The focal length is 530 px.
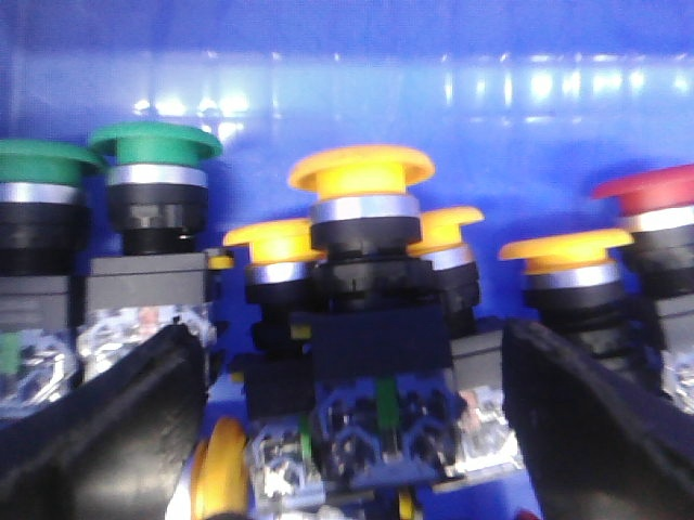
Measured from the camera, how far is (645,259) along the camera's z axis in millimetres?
163

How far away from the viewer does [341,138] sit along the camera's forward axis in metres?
0.189

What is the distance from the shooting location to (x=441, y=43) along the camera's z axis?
0.642ft

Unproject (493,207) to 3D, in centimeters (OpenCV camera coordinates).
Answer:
(5.1, -1.0, 18.7)

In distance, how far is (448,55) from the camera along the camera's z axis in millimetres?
195

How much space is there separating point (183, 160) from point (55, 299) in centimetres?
5.2

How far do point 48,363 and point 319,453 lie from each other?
3.16 inches

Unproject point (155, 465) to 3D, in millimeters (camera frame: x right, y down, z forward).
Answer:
(-32, 38, 89)

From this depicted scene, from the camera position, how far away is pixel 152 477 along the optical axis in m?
0.088

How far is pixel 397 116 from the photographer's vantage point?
0.191m

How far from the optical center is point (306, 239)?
0.152 meters

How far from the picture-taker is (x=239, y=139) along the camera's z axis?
0.187 m

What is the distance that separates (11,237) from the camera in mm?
151

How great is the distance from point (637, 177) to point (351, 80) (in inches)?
3.90

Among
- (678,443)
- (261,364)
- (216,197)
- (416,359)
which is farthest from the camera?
(216,197)

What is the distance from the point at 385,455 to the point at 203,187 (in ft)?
0.304

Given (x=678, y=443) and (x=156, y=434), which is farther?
(x=156, y=434)

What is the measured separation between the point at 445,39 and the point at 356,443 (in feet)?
0.474

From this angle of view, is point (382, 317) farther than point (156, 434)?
Yes

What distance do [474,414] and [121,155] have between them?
125 mm

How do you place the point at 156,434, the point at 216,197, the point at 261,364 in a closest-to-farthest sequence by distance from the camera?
1. the point at 156,434
2. the point at 261,364
3. the point at 216,197

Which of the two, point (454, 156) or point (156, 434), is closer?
point (156, 434)

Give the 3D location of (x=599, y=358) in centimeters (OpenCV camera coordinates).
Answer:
(7.2, 3.5, 15.4)
